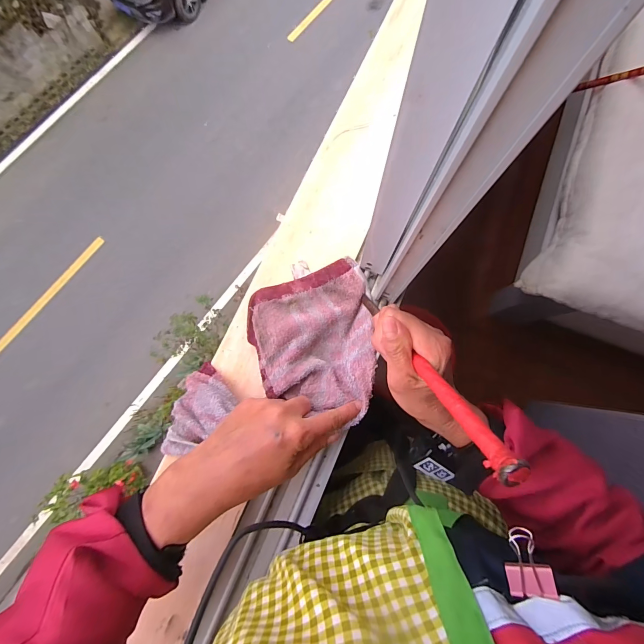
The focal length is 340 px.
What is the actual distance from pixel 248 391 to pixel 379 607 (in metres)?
0.25

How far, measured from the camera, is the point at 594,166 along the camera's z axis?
0.88 meters

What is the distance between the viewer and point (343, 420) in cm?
33.1

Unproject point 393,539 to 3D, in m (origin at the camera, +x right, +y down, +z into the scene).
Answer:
(0.053, 0.160, 0.252)

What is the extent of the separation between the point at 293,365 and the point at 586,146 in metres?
1.12

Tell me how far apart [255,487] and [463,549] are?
15.7 cm

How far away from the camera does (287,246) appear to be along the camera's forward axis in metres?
0.43

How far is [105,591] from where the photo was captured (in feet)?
0.76

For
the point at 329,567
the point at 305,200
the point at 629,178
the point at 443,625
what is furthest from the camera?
the point at 629,178

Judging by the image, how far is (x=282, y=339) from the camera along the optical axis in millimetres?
377

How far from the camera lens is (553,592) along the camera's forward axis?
7.73 inches

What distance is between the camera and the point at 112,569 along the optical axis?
0.772 feet

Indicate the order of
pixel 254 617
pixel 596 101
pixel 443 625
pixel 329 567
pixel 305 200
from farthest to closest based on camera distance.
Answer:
1. pixel 596 101
2. pixel 305 200
3. pixel 329 567
4. pixel 254 617
5. pixel 443 625

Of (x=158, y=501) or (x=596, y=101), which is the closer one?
(x=158, y=501)

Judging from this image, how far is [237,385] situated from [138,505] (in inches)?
6.26

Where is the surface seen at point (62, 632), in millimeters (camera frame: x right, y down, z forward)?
(-159, 191, 220)

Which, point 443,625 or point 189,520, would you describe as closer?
point 443,625

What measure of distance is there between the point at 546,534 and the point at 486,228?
1508 millimetres

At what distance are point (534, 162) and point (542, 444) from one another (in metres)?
1.52

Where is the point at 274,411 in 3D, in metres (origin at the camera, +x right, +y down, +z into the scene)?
(-0.041, 0.078, 0.301)

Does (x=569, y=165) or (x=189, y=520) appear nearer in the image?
(x=189, y=520)

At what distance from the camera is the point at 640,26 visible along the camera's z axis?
93.4 cm

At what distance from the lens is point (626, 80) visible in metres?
0.88
